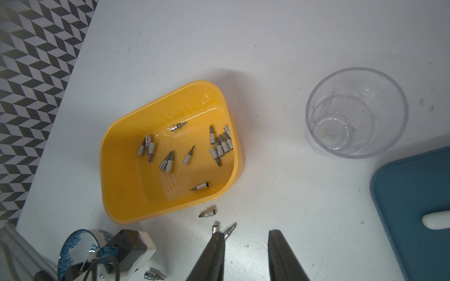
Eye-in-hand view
> Could you work out how far sideways the hand must move to line up with the yellow storage box at pixel (121, 195)?
I'd say 20.2 cm to the left.
> Work out how far left or right the dark-blue board at pixel (414, 206) is from the claw.
Around 21.9 cm to the right.
> what depth is the yellow storage box at pixel (121, 195) at
About 28.1 cm from the camera.
> If the hand keeps moving straight where it points, how far until the fingertips are level with the dark-blue board at pixel (414, 206)?
It's 8.0 cm.
